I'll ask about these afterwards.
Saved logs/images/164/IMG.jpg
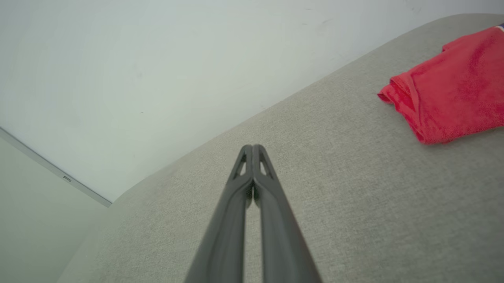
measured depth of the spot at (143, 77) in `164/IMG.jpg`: 24.5 in
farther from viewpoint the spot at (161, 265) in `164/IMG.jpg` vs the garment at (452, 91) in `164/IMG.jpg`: the spot at (161, 265) in `164/IMG.jpg`
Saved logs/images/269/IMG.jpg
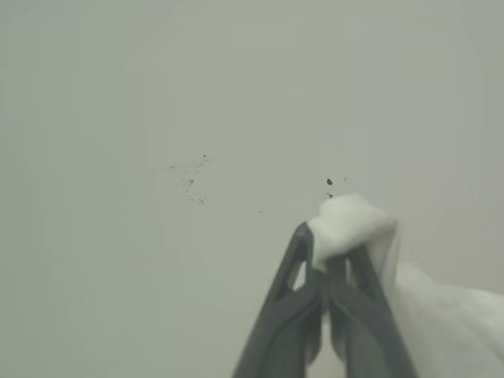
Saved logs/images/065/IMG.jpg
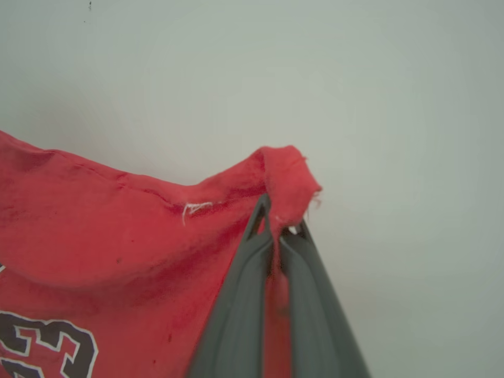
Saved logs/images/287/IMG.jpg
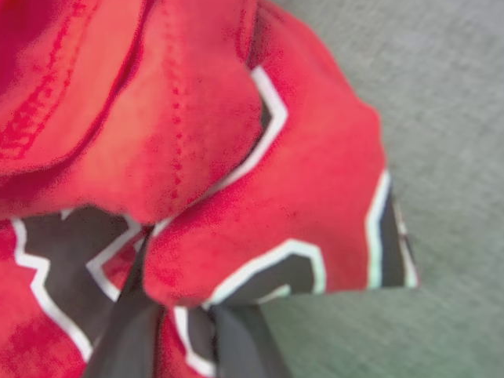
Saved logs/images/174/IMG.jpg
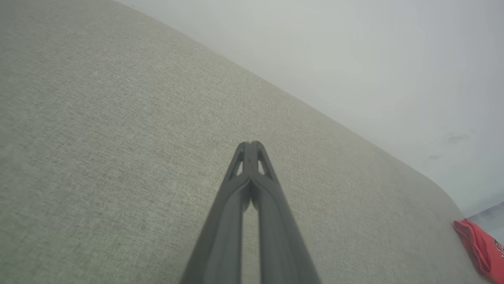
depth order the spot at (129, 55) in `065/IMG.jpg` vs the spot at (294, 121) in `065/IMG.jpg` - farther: the spot at (129, 55) in `065/IMG.jpg`
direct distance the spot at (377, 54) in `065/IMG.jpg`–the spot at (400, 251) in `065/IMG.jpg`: 8.6 in
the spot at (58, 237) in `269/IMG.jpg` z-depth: 15.8 in
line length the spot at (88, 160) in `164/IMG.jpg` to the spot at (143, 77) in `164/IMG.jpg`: 21.5 in
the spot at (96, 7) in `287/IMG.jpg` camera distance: 3.1 in
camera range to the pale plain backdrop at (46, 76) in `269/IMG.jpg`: 15.8 in
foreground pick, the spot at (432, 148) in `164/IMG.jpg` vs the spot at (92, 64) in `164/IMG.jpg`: the spot at (432, 148) in `164/IMG.jpg`
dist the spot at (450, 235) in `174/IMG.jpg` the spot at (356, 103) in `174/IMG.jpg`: 16.2 in
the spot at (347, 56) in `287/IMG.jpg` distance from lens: 4.6 in
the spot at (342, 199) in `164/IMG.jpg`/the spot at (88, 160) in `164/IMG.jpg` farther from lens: the spot at (88, 160) in `164/IMG.jpg`
